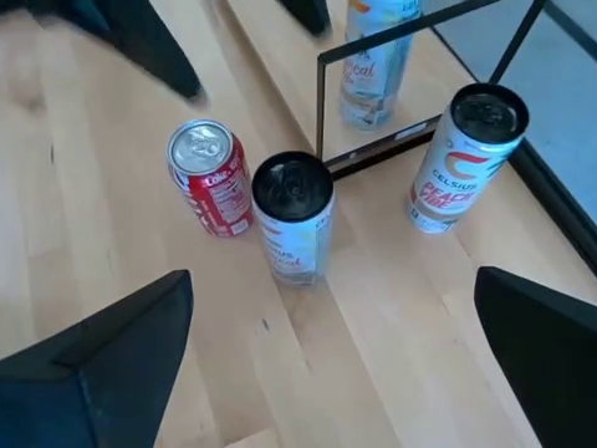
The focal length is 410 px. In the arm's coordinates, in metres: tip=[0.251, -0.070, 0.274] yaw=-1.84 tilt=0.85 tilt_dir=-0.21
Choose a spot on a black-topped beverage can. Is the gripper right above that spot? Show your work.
Black-topped beverage can: pixel (291, 181)
Spot straight below the gripper: (326, 394)
Gap right in the picture ≈ -0.020 m
Gap up in the picture ≈ 0.115 m
Picture right, in the arm's axes = (cos(yaw), sin(yaw)) = (cos(-1.84), sin(-1.84)) = (-0.266, -0.964)
Picture up, in the arm's axes = (-sin(yaw), cos(yaw)) = (0.964, -0.266)
Move = gap right · picture right + gap up · picture up = -0.020 · (-0.266, -0.964) + 0.115 · (0.964, -0.266) = (0.116, -0.011) m
Target = tip + move = (0.251, -0.070) + (0.116, -0.011) = (0.367, -0.081) m
Distance to move = √(0.116² + (-0.011)²) = 0.117 m
Lined up (within 0.02 m)? 0.117 ≥ 0.02, so no
